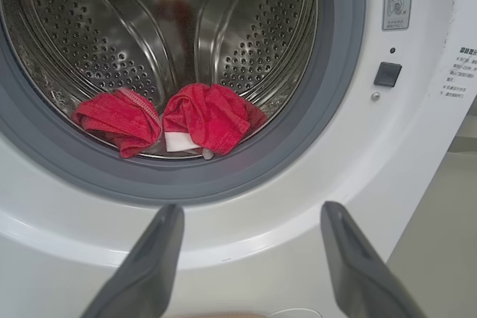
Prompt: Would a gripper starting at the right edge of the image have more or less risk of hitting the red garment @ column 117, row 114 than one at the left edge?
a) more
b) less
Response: b

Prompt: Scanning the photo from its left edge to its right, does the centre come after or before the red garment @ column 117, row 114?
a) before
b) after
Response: b

